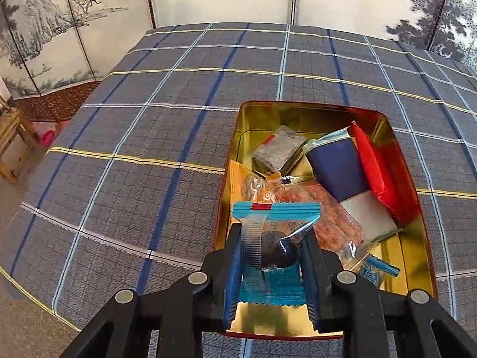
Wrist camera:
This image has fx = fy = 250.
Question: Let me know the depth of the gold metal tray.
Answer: 0.208 metres

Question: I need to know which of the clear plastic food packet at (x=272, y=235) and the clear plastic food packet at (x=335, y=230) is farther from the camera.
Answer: the clear plastic food packet at (x=335, y=230)

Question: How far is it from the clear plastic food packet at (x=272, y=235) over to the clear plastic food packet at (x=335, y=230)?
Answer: 0.100 metres

